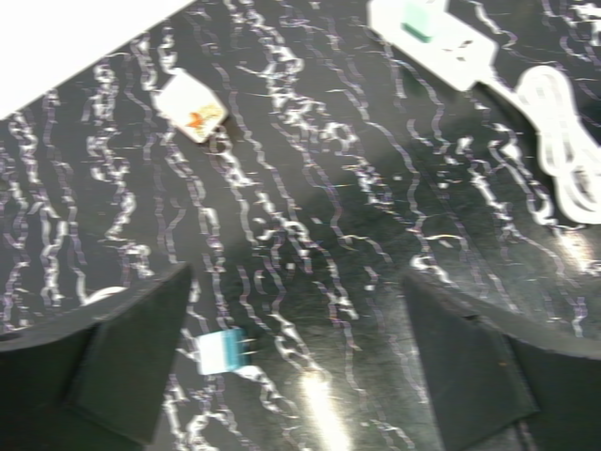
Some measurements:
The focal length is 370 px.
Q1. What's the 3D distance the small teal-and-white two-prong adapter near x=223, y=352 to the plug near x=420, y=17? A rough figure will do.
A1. approx. 41 centimetres

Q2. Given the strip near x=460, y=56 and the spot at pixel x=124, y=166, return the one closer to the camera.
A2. the strip near x=460, y=56

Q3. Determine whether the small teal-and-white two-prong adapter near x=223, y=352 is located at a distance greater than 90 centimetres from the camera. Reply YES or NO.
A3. NO

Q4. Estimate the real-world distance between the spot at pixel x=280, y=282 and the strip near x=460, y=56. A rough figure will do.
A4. approx. 32 centimetres

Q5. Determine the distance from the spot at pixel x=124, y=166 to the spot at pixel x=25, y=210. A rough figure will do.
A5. approx. 17 centimetres

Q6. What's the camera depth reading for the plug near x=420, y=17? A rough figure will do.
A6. approx. 38 centimetres

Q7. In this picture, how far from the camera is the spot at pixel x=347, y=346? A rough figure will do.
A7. approx. 38 centimetres

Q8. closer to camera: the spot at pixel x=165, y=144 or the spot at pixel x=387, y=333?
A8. the spot at pixel x=387, y=333

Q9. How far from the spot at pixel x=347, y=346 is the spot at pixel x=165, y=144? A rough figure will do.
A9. approx. 35 centimetres

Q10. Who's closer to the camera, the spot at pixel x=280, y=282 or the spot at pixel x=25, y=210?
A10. the spot at pixel x=280, y=282

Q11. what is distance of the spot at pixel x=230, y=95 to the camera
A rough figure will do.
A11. approx. 49 centimetres

